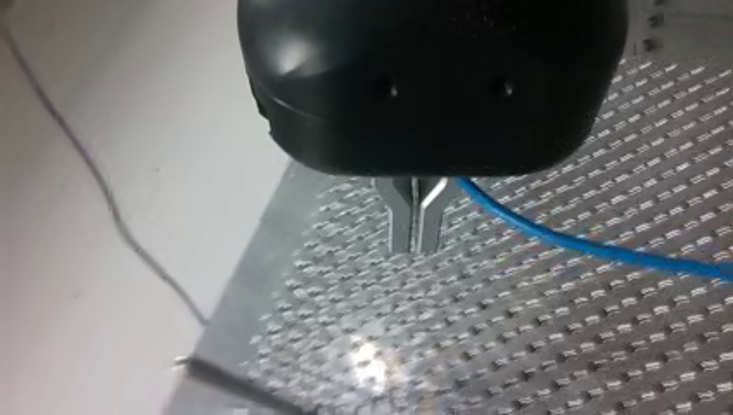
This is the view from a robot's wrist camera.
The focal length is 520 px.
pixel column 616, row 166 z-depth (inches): 16
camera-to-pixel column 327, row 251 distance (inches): 17
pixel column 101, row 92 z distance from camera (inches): 25
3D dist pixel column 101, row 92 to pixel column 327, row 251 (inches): 15
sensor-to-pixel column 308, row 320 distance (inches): 16
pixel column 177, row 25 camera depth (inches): 26
